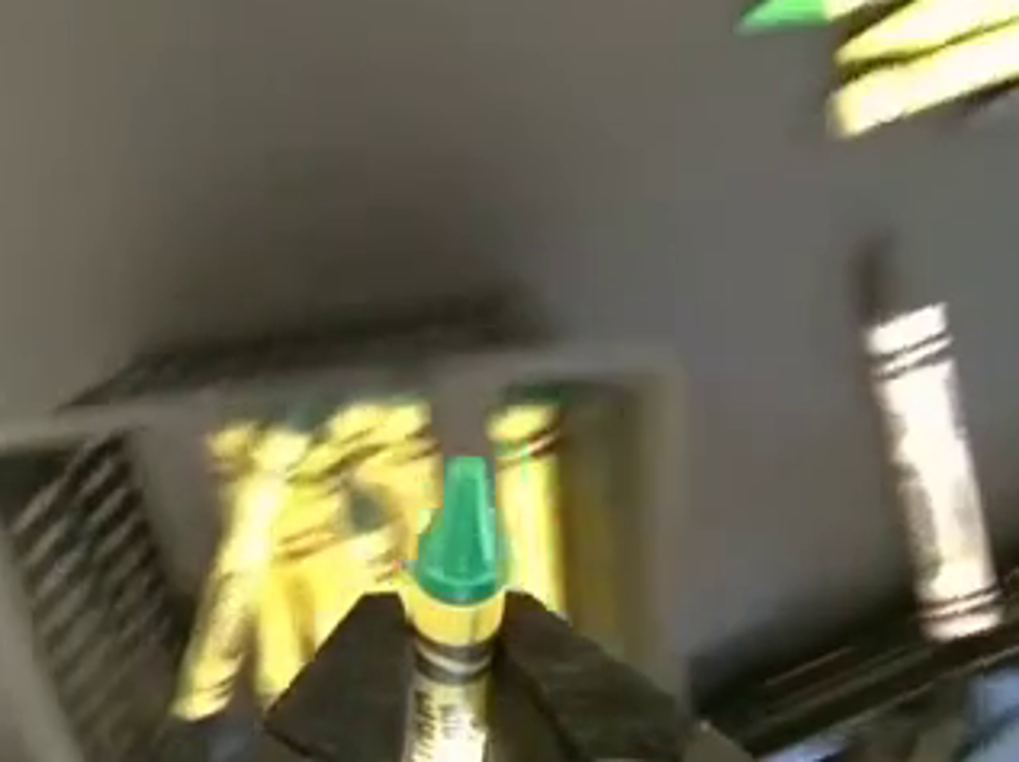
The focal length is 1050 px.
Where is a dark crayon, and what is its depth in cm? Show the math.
Pixel: (917, 471)
Opposite edges: (885, 446), (967, 429)
Apparent size = √((967 − 885)² + (446 − 429)²) = 84 px
Actual size ≈ 1.6 cm
Depth = focal length × actual size ÷ apparent size = 1050 × 1.6 ÷ 84 = 20.0 cm
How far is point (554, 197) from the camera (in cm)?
19.1
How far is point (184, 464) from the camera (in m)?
0.214
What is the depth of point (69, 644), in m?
0.187
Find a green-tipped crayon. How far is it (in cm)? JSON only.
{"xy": [458, 548], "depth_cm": 9.8}
